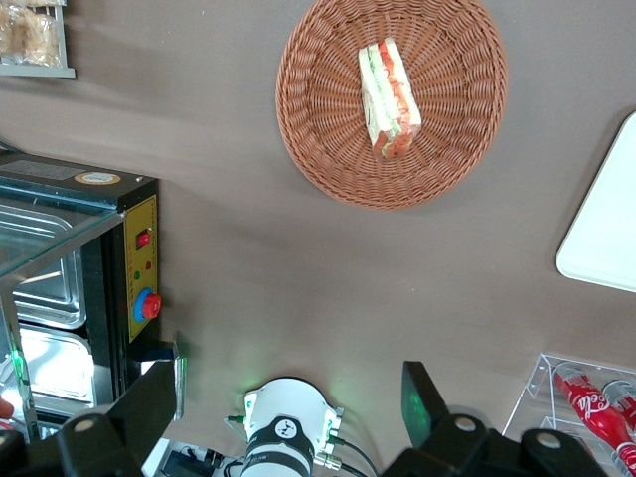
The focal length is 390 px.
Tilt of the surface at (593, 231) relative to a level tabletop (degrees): 1
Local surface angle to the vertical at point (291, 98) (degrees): 31
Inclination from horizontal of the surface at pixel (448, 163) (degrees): 46
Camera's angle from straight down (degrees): 23
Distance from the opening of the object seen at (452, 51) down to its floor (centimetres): 4.5
